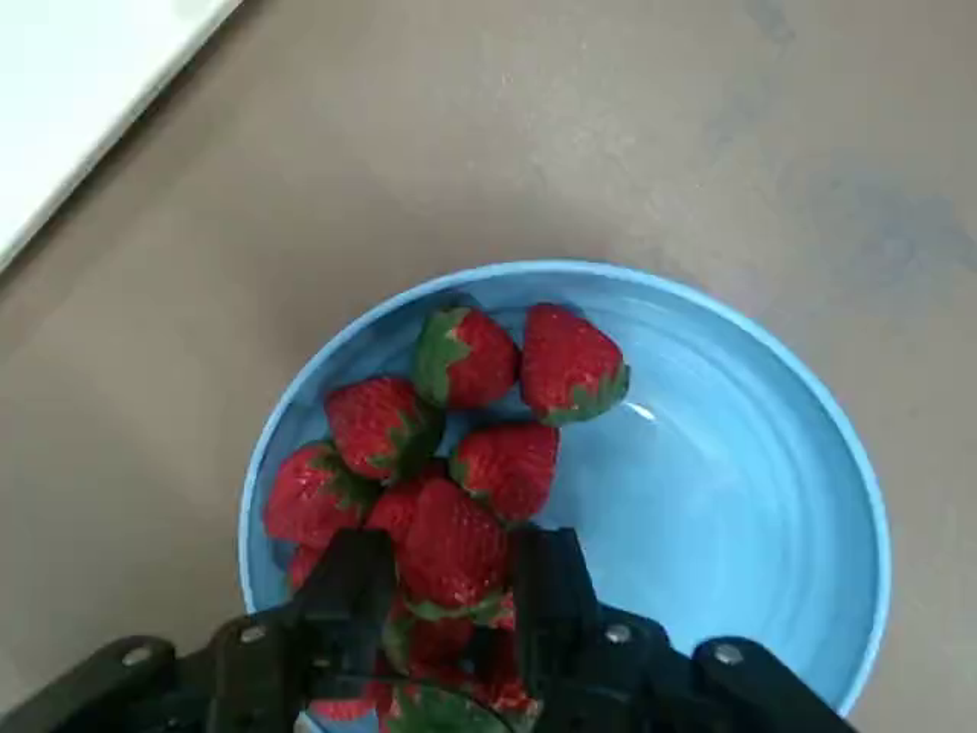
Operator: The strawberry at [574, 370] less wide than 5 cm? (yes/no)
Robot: yes
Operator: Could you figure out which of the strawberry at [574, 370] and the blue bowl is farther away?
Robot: the blue bowl
